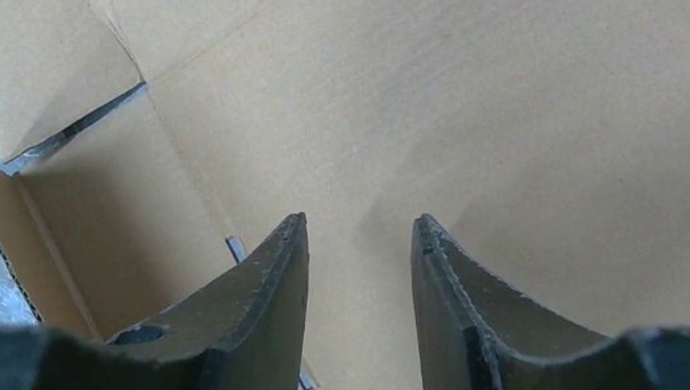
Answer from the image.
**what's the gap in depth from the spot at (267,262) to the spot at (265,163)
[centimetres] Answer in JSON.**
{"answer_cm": 8.4}

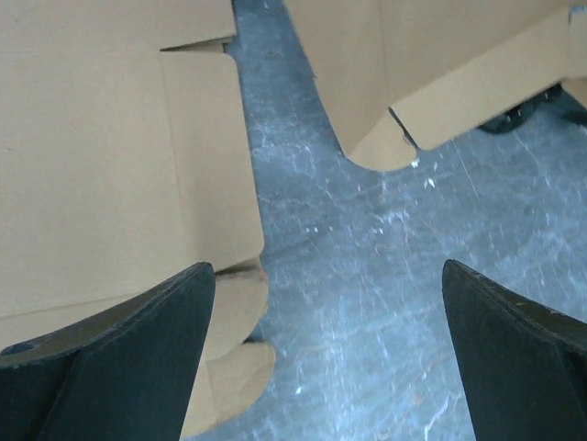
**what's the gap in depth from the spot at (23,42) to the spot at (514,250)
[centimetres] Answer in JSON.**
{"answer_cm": 7.8}

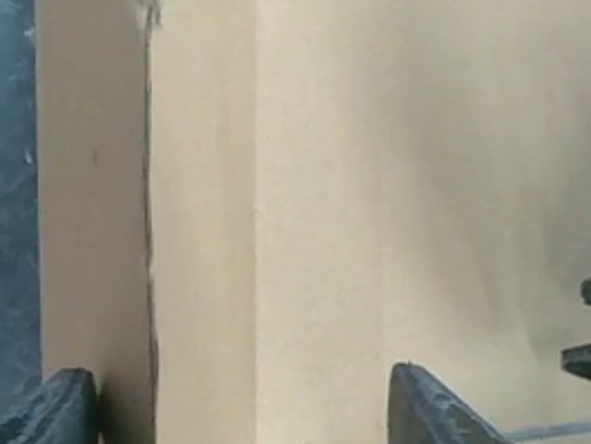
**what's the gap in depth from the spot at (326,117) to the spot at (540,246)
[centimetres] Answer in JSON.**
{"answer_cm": 6.5}

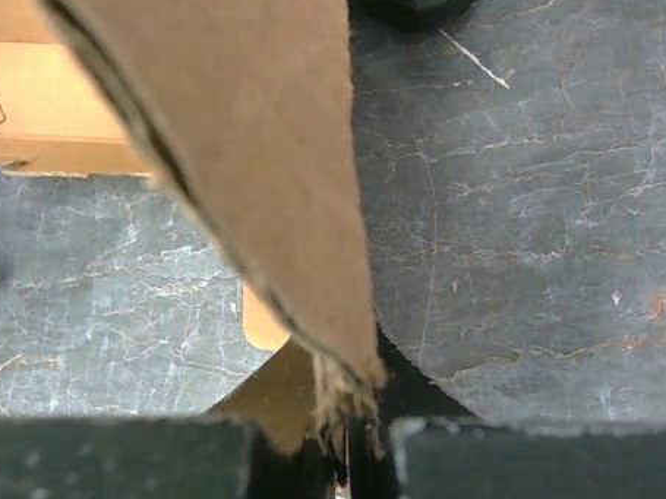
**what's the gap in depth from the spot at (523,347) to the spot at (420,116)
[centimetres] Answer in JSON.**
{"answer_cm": 5.2}

